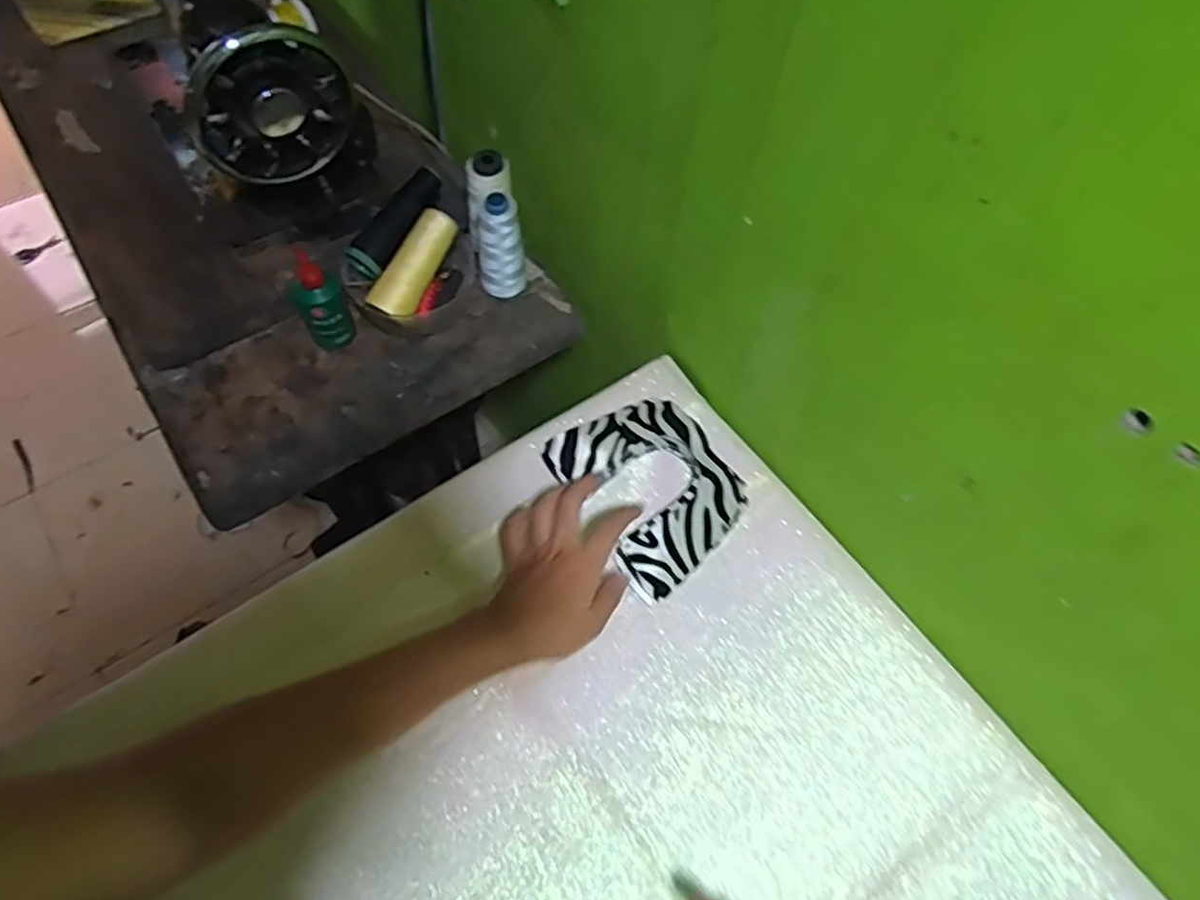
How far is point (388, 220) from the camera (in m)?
0.667
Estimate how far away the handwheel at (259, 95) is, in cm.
61.5
